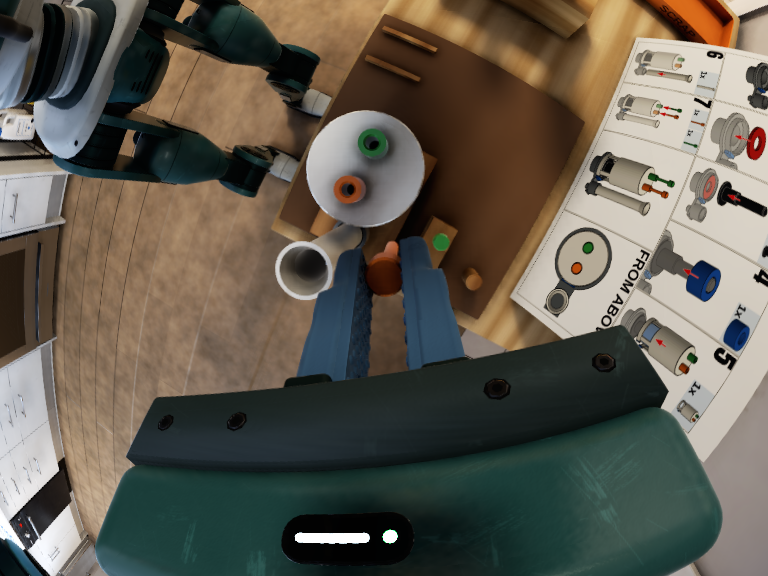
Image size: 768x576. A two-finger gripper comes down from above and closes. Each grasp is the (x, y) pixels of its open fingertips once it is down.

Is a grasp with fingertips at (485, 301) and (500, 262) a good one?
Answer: No

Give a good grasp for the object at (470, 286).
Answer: [[456, 285], [483, 267]]

